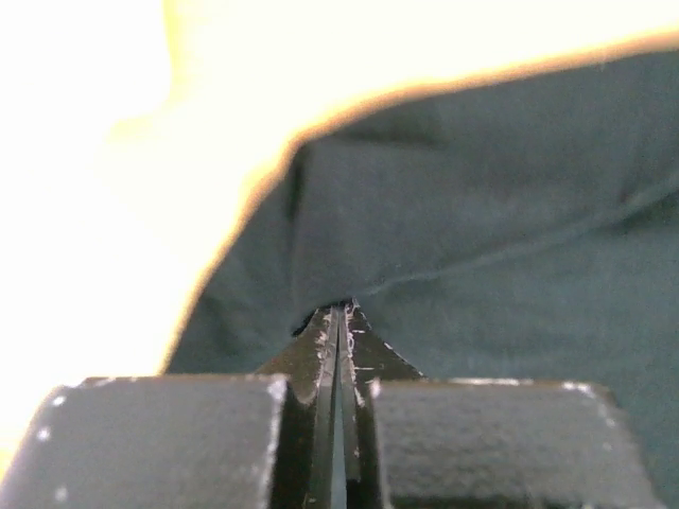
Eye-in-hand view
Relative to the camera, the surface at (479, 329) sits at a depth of 7.3 in.
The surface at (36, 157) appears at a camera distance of 7.3 in.
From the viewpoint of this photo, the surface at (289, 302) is 7.2 in away.
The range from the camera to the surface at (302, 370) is 3.2 in.
